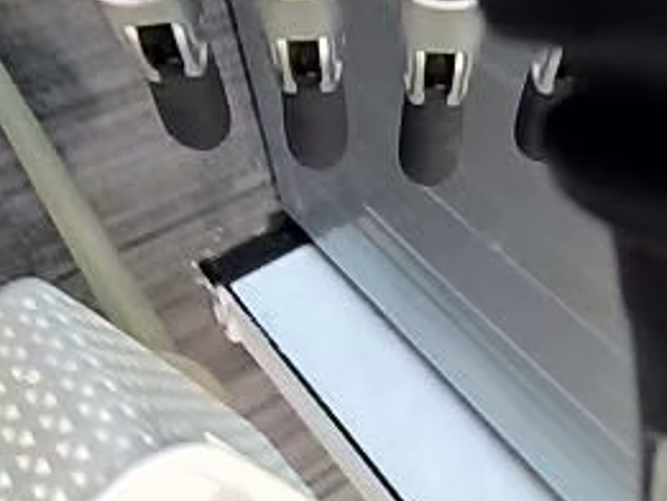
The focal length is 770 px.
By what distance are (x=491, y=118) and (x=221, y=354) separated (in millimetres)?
676

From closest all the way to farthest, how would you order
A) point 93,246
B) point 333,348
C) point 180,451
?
point 180,451 → point 93,246 → point 333,348

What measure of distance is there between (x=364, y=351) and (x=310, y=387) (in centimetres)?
7.1

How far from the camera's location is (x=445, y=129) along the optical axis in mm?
165

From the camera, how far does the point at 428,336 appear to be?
0.78m

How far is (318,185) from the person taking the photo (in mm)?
835

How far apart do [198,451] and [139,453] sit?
0.115ft

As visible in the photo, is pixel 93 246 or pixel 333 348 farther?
pixel 333 348

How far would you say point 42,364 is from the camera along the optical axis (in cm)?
32.1

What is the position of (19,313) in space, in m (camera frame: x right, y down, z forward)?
(-0.133, 0.027, 0.344)

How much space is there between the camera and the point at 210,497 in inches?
19.43

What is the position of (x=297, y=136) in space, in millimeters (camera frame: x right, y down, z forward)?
(-8, -25, 174)

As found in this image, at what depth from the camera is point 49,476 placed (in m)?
0.28

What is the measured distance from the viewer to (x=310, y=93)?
159 mm

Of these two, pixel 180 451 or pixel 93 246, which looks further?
pixel 93 246

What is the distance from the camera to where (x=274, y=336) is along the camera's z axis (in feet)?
2.91

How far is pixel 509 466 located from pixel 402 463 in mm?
106

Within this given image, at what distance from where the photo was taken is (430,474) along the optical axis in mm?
747

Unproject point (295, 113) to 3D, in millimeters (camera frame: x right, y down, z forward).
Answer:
(-8, -29, 167)

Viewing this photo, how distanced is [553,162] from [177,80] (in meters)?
0.10

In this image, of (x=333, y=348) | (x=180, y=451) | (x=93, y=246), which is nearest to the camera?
(x=180, y=451)
